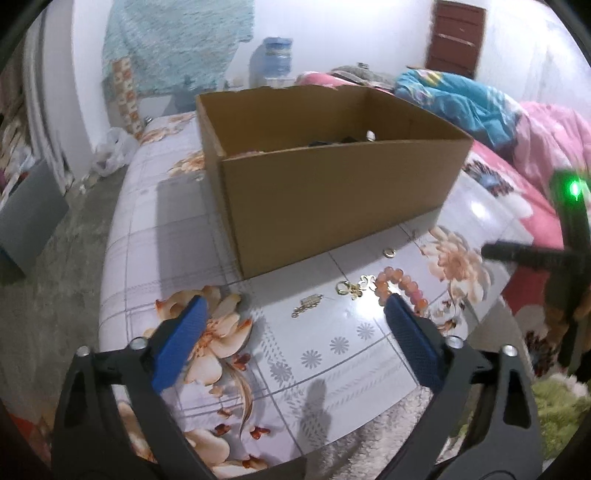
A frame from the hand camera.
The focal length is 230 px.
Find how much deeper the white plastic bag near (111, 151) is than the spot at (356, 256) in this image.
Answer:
Close to 87.2 centimetres.
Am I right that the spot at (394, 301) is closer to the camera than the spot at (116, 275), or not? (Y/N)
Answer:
Y
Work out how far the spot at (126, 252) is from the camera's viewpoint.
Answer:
The spot at (126, 252) sits about 19.2 centimetres away.
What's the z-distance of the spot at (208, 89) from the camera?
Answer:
That's 158.6 centimetres.
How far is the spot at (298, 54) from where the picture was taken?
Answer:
It's roughly 160.0 centimetres from the lens.
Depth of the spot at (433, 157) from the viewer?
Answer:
The spot at (433, 157) sits about 18.1 centimetres away.
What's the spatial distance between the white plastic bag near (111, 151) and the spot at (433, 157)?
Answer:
Around 174.9 centimetres.
